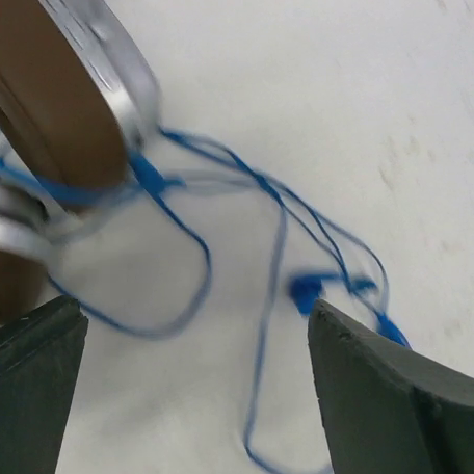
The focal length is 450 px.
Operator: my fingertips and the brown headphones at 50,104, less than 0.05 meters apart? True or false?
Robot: False
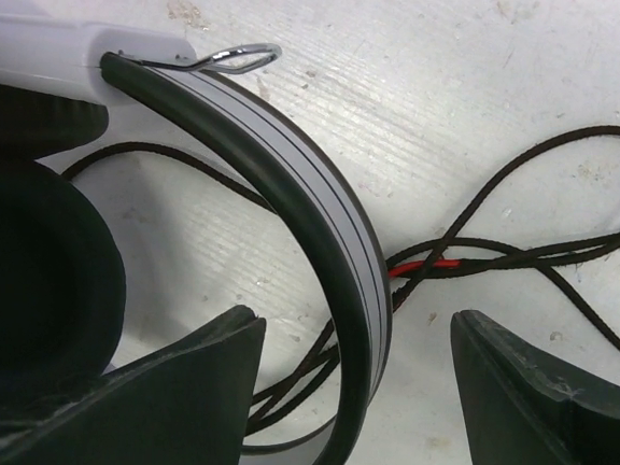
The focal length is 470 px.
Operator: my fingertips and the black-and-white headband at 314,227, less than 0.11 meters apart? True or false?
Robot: True
